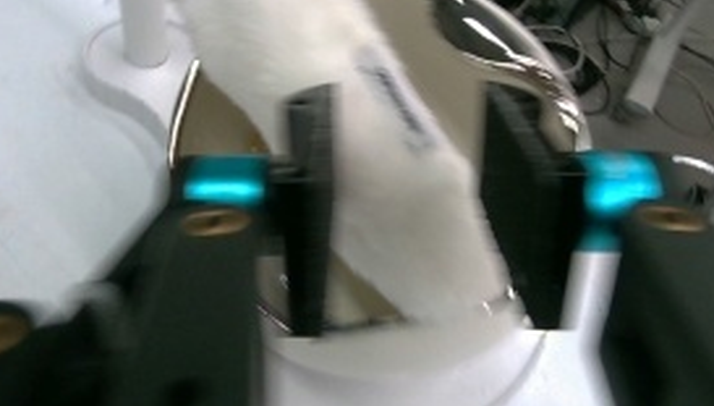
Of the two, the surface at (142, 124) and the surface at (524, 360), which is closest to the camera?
The surface at (524, 360)
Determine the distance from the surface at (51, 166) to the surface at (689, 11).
Around 161.3 centimeters
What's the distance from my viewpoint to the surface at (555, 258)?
Around 8.4 centimeters
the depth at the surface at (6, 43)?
Around 27.9 centimeters
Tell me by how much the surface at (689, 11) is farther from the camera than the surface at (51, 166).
Around 118.0 centimeters
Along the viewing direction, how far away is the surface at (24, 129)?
Around 25.1 centimeters
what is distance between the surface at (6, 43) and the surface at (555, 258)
Around 29.5 centimeters
